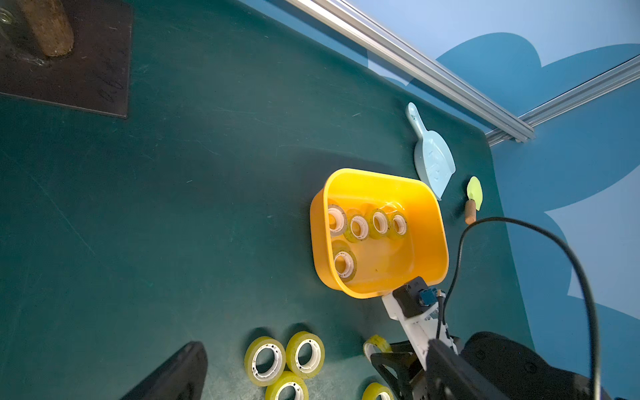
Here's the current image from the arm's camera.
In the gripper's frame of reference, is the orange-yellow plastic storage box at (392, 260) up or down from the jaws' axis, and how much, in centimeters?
down: 16.2
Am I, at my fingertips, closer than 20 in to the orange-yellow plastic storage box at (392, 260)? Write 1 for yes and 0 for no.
1
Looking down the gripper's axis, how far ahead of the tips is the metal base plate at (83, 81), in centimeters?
20.6
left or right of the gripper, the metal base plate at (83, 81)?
left
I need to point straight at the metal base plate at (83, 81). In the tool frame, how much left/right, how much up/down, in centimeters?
left: 24.5 / up: 9.7
